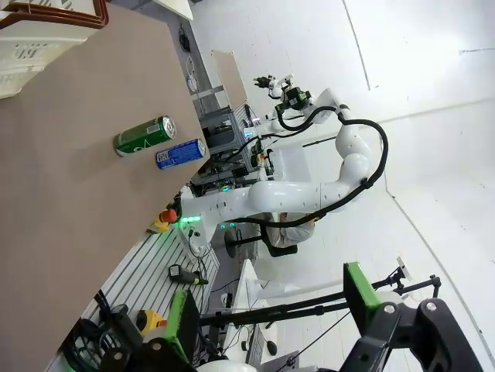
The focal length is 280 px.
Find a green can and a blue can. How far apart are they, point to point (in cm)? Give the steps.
Green can: pixel (157, 131), depth ≈ 51.8 cm
Blue can: pixel (184, 153), depth ≈ 70.1 cm
Offset in the image plane ≈ 1.7 cm
Depth offset = 70.1 - 51.8 = 18.3 cm
Straight-line distance = √(offset in the image plane² + depth offset²) = √(1.7² + 18.3²) = 18.4 cm
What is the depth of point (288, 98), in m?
1.068
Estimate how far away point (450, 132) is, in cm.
378.5
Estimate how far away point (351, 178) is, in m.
0.888
